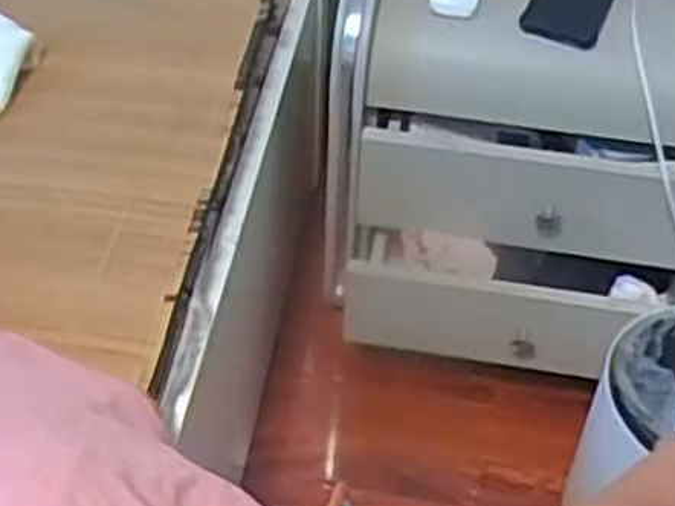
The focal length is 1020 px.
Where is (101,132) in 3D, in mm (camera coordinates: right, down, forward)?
(-230, -117, 995)

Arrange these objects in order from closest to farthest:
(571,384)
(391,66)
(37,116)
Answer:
1. (37,116)
2. (391,66)
3. (571,384)

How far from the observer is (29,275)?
2.829 feet

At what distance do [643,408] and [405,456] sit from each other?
1.267 feet

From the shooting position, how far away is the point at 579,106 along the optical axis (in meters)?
1.092

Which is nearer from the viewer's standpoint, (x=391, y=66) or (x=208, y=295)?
(x=208, y=295)

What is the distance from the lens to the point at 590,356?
45.09 inches

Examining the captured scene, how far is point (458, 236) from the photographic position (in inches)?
43.94

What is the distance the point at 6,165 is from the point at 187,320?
0.255 m

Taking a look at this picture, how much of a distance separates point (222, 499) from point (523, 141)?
1.829ft

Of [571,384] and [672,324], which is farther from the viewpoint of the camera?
[571,384]

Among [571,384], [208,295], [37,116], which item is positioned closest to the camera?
[208,295]

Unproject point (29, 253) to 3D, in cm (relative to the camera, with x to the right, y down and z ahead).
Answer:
(-26.7, 0.0, 88.0)

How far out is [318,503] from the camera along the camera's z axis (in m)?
1.220

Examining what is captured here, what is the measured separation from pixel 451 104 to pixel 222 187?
0.308 m

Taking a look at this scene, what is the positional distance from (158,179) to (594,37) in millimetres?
454

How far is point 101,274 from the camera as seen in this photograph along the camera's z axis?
86.3 centimetres

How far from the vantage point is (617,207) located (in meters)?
1.079

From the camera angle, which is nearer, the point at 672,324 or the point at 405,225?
the point at 672,324

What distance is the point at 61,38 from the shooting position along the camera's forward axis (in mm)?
1077

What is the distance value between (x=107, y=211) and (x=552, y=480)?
0.635 m

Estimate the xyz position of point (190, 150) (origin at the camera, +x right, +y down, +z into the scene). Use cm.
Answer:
(-14.1, -9.7, 97.5)

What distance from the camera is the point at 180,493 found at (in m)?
0.669
